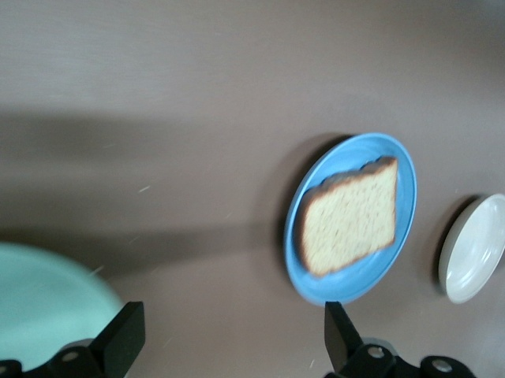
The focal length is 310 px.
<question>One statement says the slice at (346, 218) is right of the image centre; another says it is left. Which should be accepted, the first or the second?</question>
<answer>the first</answer>
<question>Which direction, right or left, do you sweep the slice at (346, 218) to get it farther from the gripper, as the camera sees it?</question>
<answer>right</answer>
